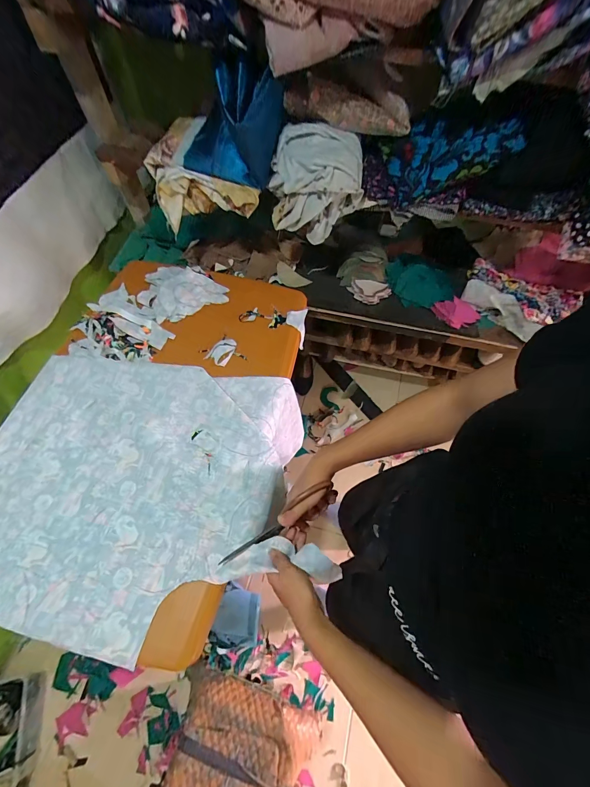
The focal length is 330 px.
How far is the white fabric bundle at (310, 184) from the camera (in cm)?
70.6
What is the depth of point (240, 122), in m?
0.592
